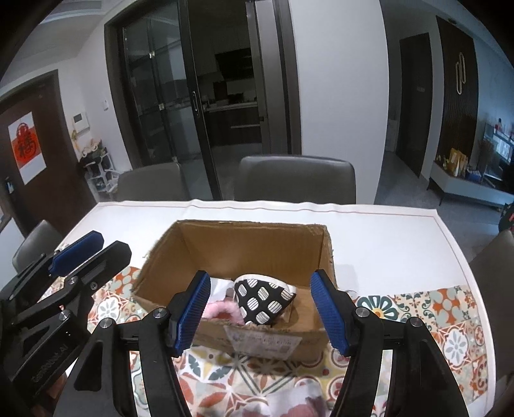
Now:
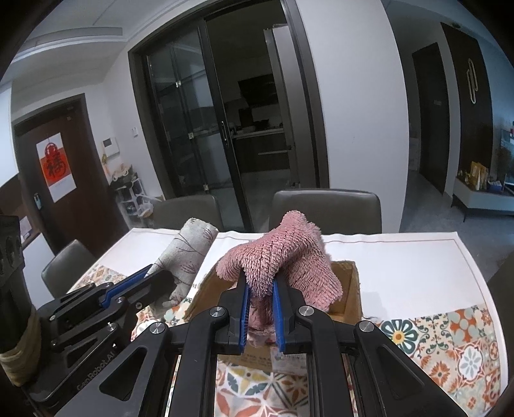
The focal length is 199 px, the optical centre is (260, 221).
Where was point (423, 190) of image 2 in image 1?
[398, 170]
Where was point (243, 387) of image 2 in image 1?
[206, 370]
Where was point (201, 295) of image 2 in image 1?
[150, 266]
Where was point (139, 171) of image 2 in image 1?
[109, 146]
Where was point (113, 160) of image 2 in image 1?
[83, 135]
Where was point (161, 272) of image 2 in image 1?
moved
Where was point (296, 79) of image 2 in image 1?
[274, 51]
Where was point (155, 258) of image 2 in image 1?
[116, 233]
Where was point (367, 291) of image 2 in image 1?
[340, 263]
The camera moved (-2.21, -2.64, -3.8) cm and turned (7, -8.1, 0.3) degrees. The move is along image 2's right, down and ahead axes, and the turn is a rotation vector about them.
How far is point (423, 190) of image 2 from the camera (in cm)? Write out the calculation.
Same point in image 1: (398, 170)
Lens distortion: too large to triangulate
Depth by eye: about 204.3 cm
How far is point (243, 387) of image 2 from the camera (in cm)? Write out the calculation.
Same point in image 1: (206, 370)
Lens distortion: too large to triangulate
Depth by eye: about 25.4 cm
